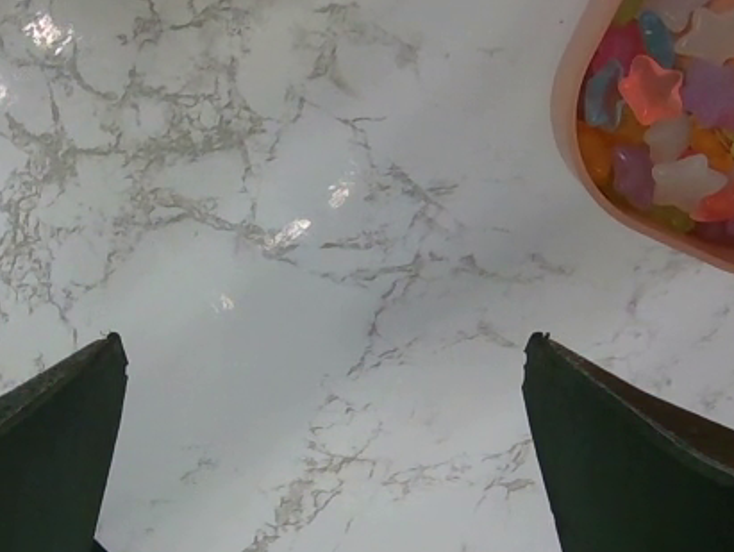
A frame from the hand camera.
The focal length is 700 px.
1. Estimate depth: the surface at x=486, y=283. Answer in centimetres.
26.3 cm.
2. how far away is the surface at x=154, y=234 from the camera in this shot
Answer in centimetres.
26.7 cm.
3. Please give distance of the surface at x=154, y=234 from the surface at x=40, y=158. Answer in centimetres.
5.2 cm.
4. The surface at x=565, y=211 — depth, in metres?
0.252 m.
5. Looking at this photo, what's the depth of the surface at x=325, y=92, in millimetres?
245 mm.
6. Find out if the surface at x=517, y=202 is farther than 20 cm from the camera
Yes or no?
Yes.
